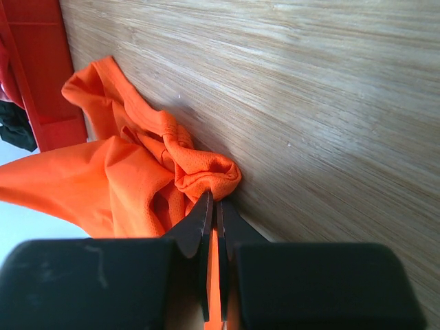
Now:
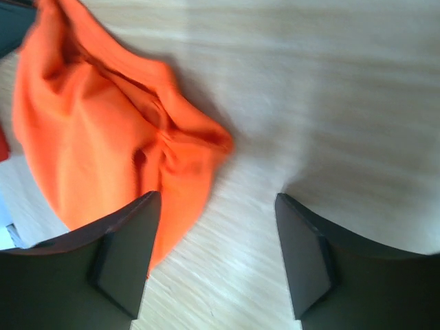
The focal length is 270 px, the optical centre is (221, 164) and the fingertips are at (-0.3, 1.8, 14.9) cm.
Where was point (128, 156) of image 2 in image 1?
[144, 205]
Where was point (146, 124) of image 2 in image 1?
[162, 173]
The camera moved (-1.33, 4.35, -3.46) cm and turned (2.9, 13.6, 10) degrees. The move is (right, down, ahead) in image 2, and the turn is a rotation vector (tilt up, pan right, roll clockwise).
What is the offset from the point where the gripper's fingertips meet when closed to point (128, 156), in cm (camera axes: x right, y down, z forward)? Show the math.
Match in image 1: (144, 205)
Lens distortion: small
With the camera's turn undone = (144, 205) rotated by (-2.9, -13.6, -10) degrees = (78, 244)
Disparity in y = 244 - 156 = 88 px
Pixels from centre = 244 - 164 = 80 px
Depth = (focal length · move down - pixels from centre · move ahead) / disparity = (270 · 4.35 - 80 · (-3.46)) / 88 = (1174.5 - (-276.8)) / 88 = 1451.3 / 88 = 16.5 cm
Right of the camera = (x - centre x) · depth / focal length = (128 - 221) · 16.5 / 270 = -5.7 cm
Down from the camera = (y - centre y) · depth / focal length = (156 - 164) · 16.5 / 270 = -0.5 cm
From the fingertips = (right, down, depth) - fingertips = (-5.7, -0.5, 16.5) - (-0.3, 1.8, 14.9) = (-5.4, -2.3, 1.6) cm
Between the fingers? no
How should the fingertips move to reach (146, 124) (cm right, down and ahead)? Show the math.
Match in image 1: (162, 173)
Lens distortion: small
With the camera's turn undone = (162, 173) rotated by (-2.9, -13.6, -10) degrees = (94, 205)
Disparity in y = 205 - 124 = 81 px
Pixels from centre = 205 - 164 = 41 px
Depth = (focal length · move down - pixels from centre · move ahead) / disparity = (270 · 4.35 - 41 · (-3.46)) / 81 = (1174.5 - (-141.86)) / 81 = 1316.36 / 81 = 16.3 cm
Right of the camera = (x - centre x) · depth / focal length = (146 - 221) · 16.3 / 270 = -4.5 cm
Down from the camera = (y - centre y) · depth / focal length = (124 - 164) · 16.3 / 270 = -2.4 cm
From the fingertips = (right, down, depth) - fingertips = (-4.5, -2.4, 16.3) - (-0.3, 1.8, 14.9) = (-4.2, -4.2, 1.4) cm
Between the fingers? no
